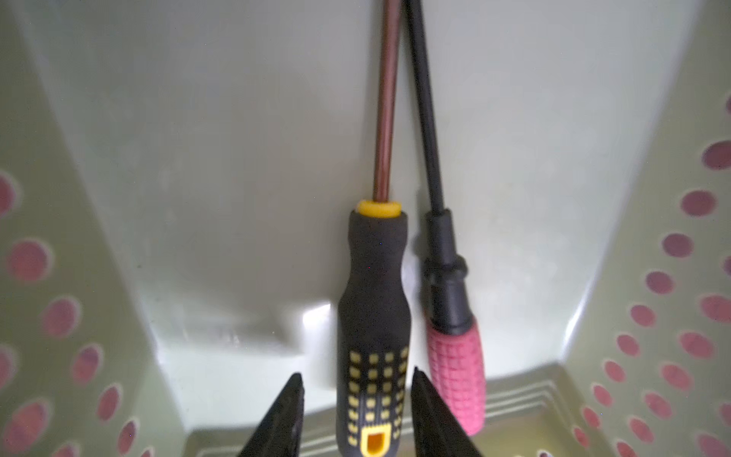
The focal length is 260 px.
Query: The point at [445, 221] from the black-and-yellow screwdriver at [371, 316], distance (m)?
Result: 0.04 meters
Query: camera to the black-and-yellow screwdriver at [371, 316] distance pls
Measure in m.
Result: 0.08 meters
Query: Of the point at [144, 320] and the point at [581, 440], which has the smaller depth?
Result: The point at [144, 320]
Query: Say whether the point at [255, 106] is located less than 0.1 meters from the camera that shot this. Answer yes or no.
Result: Yes
